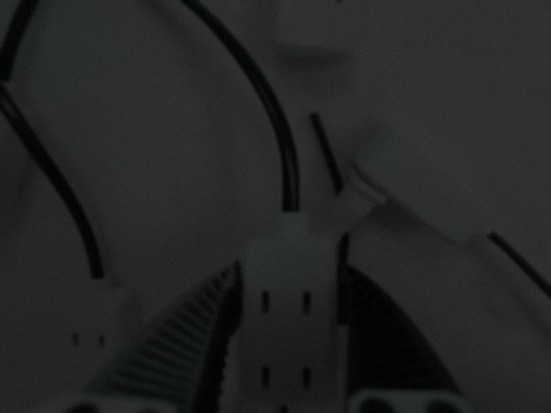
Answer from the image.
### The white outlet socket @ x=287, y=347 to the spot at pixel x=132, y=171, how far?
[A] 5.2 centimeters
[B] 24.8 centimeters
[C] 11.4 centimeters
C

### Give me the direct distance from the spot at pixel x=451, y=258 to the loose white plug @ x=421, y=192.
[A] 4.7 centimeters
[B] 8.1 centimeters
A

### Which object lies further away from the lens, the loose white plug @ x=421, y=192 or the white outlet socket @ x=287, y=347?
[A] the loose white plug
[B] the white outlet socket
A

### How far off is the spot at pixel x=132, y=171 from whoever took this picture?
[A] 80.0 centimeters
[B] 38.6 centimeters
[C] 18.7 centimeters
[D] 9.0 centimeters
C

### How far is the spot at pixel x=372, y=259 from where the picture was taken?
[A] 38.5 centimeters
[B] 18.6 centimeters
B

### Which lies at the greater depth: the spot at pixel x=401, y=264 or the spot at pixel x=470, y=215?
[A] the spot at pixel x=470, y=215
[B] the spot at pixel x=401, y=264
B

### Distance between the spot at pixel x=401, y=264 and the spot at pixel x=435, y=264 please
1.5 centimeters.

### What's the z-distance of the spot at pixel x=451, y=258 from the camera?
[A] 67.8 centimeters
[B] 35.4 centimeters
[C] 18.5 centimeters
C

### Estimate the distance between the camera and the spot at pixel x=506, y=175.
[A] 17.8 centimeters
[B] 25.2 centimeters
A

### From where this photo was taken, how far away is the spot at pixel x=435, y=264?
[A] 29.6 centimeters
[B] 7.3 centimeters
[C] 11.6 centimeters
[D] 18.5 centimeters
D

